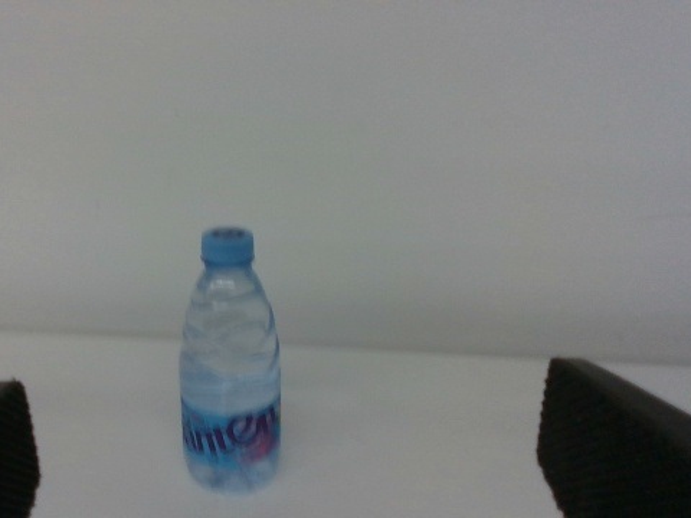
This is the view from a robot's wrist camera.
> What distance separates the bottle from the camera (centimeters)? Leave out the unit.
37.9
> Edge to edge, how wide is the bottle (centimeters)? Leave out the unit.
5.9
> If you measured the bottle with a tape, what would you get along its longest side (centimeters)? Leave out the unit.
16.6
